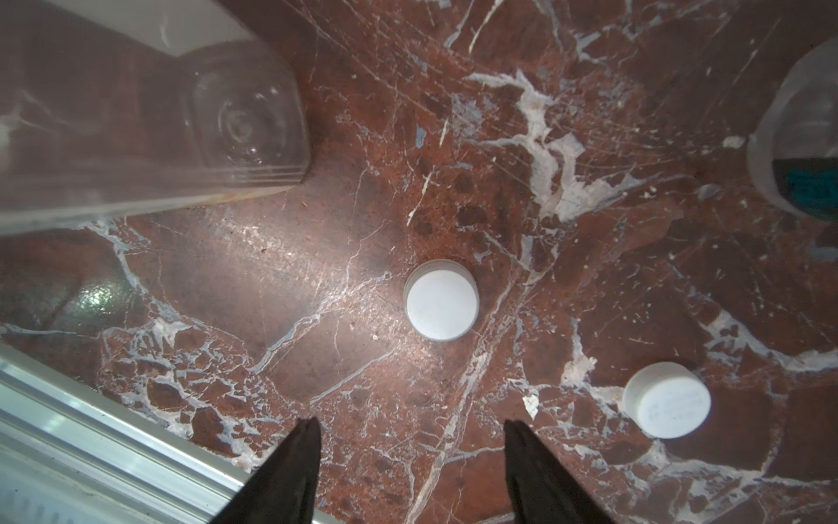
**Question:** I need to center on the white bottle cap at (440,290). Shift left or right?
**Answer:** Right.

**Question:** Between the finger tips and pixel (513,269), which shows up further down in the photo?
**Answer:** The finger tips.

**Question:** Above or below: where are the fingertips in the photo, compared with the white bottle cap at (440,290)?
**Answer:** Below.

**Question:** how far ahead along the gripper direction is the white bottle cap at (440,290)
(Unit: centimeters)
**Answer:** 6.9 centimeters.

